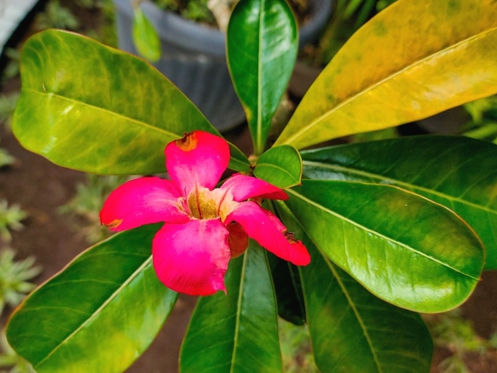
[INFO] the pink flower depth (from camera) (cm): 20.2
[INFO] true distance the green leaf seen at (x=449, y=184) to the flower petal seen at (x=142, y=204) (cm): 11.1
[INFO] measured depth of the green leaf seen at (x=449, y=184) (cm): 23.2
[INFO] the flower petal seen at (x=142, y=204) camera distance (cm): 19.6
